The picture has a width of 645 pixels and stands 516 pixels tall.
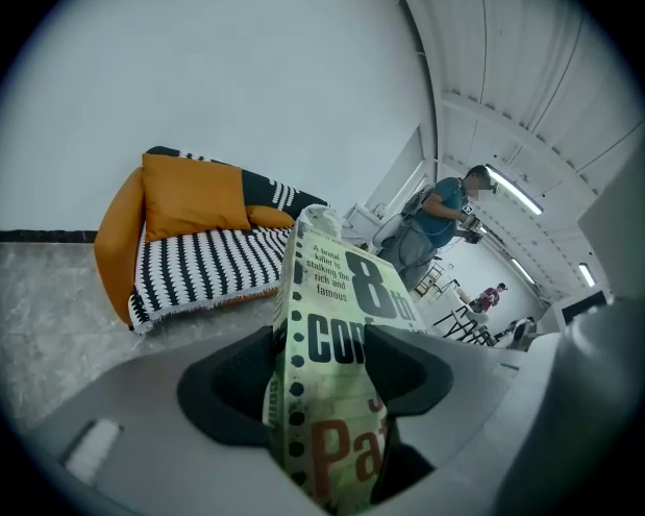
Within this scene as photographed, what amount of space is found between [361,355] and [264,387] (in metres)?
0.064

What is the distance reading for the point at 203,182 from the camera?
1.890 ft

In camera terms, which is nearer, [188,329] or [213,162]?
[188,329]

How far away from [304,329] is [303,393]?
36 mm

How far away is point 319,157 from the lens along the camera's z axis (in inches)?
46.43

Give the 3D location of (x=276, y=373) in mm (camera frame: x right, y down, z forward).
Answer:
(-26, 66, 76)

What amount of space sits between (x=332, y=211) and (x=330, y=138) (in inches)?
24.42

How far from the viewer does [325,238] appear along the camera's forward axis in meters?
0.143

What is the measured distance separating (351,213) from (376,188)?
0.551 metres

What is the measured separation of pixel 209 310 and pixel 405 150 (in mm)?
3227

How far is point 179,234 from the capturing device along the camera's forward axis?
0.506 meters

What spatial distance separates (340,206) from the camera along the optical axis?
1.859 m

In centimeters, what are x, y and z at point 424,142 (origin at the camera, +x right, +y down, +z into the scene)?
(194.9, -217.5, 225.5)

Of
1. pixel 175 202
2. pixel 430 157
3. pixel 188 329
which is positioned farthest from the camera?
pixel 430 157

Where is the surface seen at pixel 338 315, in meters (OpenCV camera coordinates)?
(0.011, 0.040, 0.106)

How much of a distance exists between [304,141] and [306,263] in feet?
4.047

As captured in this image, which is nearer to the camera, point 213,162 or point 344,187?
point 213,162

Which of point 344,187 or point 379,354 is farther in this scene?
point 344,187

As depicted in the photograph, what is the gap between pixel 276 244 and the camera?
0.921m

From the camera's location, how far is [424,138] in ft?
7.010

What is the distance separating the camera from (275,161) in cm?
96.8

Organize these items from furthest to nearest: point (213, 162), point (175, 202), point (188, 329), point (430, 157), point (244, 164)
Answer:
1. point (430, 157)
2. point (244, 164)
3. point (213, 162)
4. point (188, 329)
5. point (175, 202)

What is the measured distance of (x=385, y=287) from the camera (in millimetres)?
144
